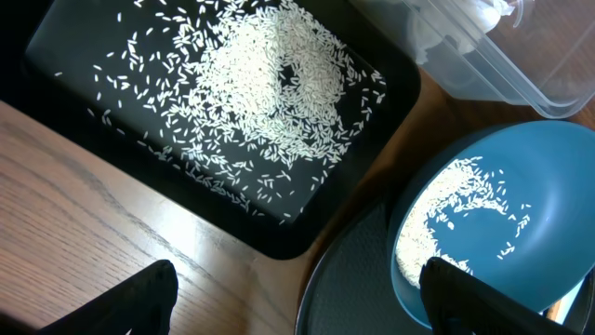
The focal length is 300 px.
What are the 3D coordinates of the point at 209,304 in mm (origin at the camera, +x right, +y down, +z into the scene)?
(-86, 130, 286)

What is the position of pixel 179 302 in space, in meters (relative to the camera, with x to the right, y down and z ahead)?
(-0.113, 0.126, 0.282)

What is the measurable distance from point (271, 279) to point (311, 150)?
130 mm

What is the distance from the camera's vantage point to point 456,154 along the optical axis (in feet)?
0.709

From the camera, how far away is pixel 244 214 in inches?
10.72

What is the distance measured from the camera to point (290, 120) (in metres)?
0.264

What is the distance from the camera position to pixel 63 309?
0.886 feet

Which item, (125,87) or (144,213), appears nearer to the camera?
(125,87)

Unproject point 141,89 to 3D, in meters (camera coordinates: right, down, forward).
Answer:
(-0.129, -0.064, 0.244)

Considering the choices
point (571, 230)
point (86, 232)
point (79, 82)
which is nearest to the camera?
point (79, 82)

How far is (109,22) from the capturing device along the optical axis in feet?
0.762

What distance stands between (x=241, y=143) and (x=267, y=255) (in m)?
0.097

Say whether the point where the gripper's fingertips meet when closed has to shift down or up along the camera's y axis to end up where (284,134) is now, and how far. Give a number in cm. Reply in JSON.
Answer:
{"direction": "up", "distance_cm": 6.4}

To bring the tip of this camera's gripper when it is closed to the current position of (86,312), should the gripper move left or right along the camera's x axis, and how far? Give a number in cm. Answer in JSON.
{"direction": "left", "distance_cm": 4.3}

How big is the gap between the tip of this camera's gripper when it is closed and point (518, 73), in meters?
0.176

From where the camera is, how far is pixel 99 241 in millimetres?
262

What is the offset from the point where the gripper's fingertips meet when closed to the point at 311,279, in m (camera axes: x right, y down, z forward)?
(0.012, 0.073, 0.195)

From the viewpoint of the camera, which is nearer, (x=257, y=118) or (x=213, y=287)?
(x=257, y=118)

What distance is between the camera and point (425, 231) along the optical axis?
11.15 inches

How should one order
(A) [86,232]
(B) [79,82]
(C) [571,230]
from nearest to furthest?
(B) [79,82] < (A) [86,232] < (C) [571,230]

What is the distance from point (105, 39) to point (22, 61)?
6.2 centimetres

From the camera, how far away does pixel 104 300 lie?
66mm

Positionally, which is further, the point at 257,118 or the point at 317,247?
the point at 317,247

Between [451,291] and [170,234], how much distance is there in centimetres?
24.8

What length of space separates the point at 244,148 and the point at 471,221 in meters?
0.228

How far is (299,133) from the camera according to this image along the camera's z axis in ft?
0.878

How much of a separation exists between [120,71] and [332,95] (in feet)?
0.572
